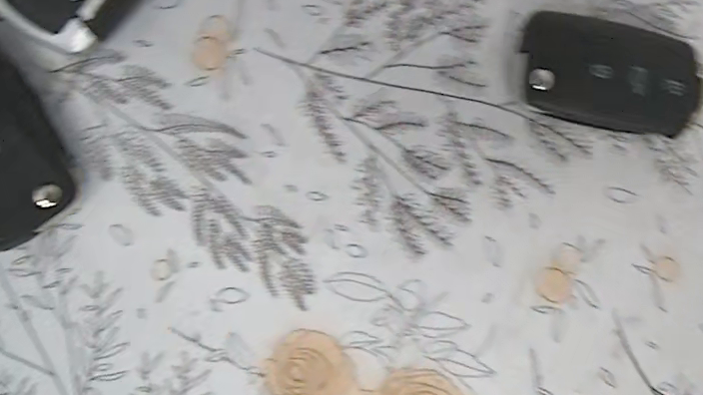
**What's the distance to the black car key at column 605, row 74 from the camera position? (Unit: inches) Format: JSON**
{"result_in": 8.9}

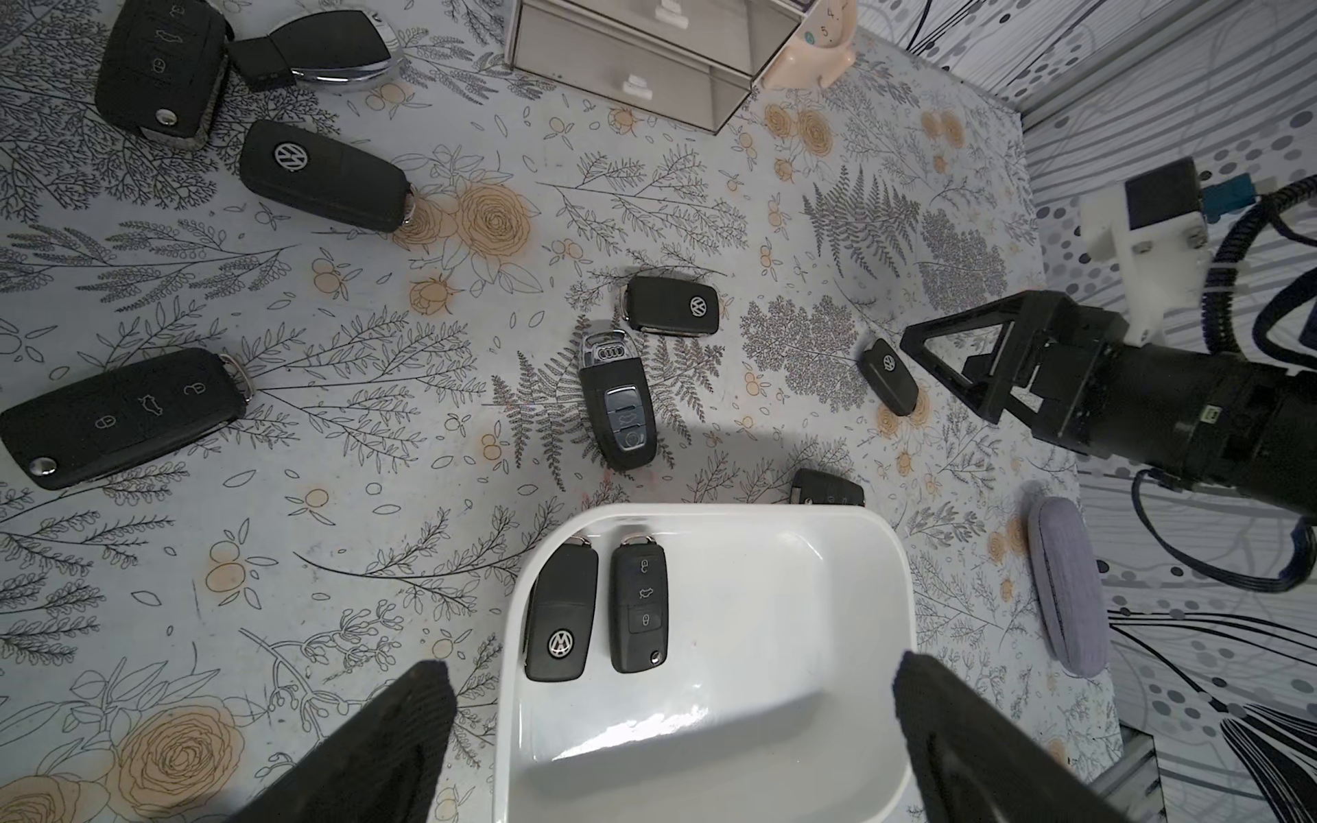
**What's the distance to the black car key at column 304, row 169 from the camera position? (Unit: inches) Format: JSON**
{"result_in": 8.5}

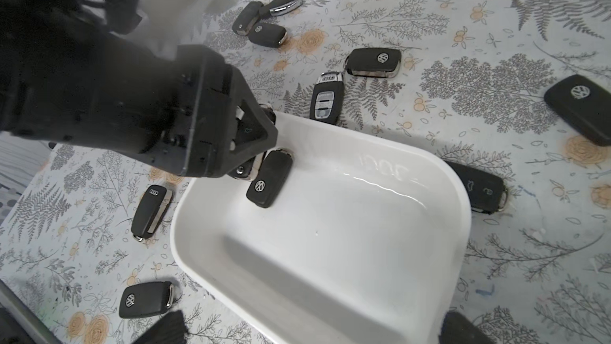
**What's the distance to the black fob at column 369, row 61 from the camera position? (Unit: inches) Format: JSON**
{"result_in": 12.7}

